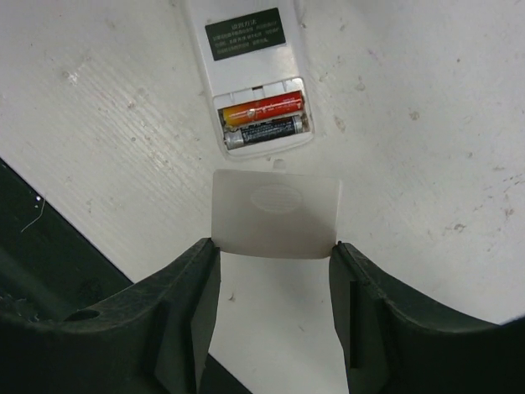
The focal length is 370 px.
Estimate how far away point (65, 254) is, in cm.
21.5
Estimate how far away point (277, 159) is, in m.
0.21
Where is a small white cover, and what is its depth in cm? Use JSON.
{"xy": [275, 209], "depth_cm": 13.7}
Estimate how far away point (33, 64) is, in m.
0.19
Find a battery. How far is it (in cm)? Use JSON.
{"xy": [280, 128], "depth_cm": 19.5}
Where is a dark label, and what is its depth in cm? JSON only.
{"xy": [246, 34], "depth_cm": 17.8}
